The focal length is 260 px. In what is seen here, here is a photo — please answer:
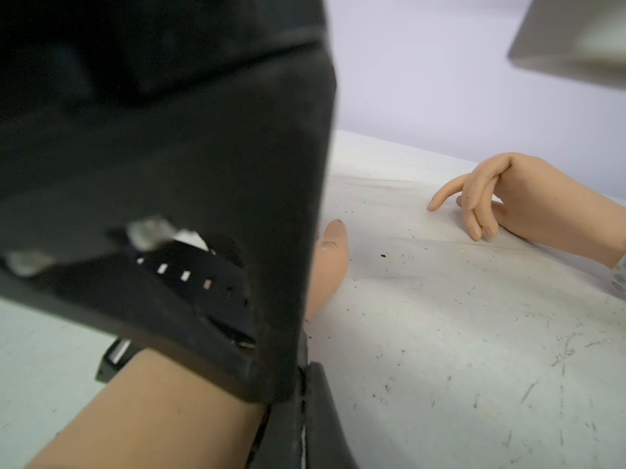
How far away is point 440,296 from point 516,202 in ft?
0.395

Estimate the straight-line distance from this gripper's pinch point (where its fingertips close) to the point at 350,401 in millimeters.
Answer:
48

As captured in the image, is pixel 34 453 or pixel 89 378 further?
pixel 89 378

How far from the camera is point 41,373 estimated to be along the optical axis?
4.79 inches

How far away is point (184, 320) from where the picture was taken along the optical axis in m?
0.061

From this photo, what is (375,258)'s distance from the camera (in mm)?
220

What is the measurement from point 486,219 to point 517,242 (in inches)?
1.97

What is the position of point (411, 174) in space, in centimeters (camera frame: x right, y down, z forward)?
(13.8, -8.0, 37.9)

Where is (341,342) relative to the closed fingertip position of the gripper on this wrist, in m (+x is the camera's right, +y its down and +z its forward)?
(0.020, 0.009, 0.059)

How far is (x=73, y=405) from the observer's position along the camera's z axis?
113 millimetres

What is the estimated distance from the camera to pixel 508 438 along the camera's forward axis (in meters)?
0.126

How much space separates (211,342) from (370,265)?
0.538 feet

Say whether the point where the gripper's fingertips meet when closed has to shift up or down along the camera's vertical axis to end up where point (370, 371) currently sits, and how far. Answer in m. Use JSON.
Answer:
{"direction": "down", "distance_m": 0.019}

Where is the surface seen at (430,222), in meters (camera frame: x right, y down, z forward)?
(0.121, -0.012, 0.278)

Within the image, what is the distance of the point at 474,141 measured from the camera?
0.462 meters

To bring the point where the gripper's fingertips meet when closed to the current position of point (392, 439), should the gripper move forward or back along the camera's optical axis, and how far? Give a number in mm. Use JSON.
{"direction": "forward", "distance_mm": 24}

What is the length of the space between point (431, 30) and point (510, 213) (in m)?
0.340

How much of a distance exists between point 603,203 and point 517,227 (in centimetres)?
6.7

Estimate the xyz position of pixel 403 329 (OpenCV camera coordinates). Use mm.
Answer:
(56, 55, 167)

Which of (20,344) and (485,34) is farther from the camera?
(485,34)

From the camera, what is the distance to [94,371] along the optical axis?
4.93 inches

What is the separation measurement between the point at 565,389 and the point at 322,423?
159 mm

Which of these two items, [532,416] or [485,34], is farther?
[485,34]

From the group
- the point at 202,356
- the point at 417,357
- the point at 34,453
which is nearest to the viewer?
the point at 202,356

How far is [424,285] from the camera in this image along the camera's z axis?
0.660 feet

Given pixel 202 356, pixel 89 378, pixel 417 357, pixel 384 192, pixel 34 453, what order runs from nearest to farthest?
pixel 202 356
pixel 34 453
pixel 89 378
pixel 417 357
pixel 384 192

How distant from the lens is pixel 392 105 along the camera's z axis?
509 mm
